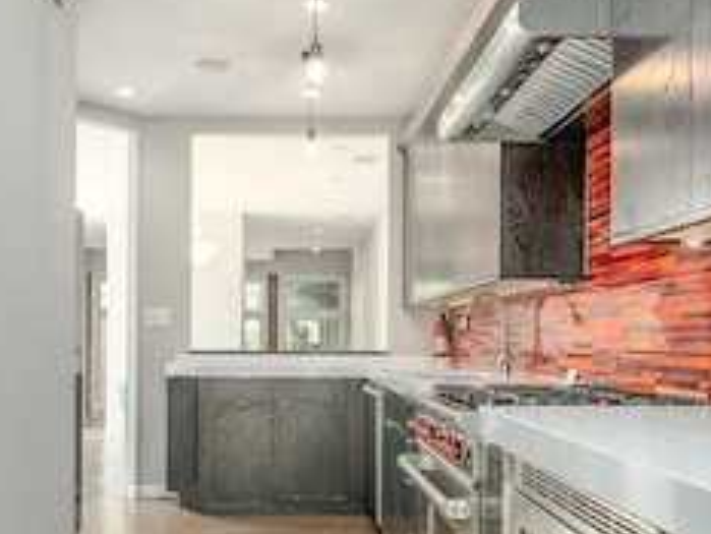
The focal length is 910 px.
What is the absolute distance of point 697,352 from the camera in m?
2.59

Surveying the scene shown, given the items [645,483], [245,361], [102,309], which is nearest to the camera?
[645,483]

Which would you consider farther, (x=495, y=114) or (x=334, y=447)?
(x=334, y=447)

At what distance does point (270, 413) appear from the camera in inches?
225

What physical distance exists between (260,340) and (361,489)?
7.54 metres

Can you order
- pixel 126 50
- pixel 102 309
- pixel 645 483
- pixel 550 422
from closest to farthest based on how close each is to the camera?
pixel 645 483 < pixel 550 422 < pixel 126 50 < pixel 102 309

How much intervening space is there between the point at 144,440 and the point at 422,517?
3330 mm

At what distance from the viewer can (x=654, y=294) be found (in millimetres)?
2921

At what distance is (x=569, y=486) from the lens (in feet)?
5.21

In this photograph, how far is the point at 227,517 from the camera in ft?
18.1

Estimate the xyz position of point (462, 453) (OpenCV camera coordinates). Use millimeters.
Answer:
(290, 520, 2506)

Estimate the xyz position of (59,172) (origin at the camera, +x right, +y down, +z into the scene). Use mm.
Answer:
(-1089, -339, 3305)

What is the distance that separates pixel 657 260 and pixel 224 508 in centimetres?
359

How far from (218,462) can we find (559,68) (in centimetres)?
381

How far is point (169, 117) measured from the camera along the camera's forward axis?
20.5 ft

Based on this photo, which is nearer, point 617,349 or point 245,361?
point 617,349

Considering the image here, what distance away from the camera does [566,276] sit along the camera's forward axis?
11.5ft

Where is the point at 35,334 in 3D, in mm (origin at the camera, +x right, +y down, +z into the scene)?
(-1083, 231, 2994)

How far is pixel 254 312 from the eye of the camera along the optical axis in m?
13.8

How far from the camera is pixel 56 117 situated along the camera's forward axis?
10.7 ft

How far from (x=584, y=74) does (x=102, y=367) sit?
12.2 meters

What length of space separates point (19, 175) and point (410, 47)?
2569 millimetres

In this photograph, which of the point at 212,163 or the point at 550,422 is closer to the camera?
the point at 550,422
